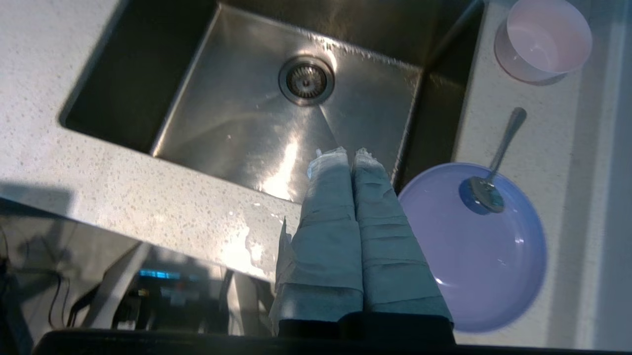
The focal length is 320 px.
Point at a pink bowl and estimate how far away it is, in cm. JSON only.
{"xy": [542, 39], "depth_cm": 45.7}
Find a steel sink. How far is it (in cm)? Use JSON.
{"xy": [237, 124], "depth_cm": 64.5}
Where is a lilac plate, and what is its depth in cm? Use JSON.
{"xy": [473, 247], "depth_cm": 39.1}
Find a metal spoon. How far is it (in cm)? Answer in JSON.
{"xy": [487, 194], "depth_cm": 38.5}
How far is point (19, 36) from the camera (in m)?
0.413
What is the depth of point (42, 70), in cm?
40.5
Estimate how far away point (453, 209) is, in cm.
40.0
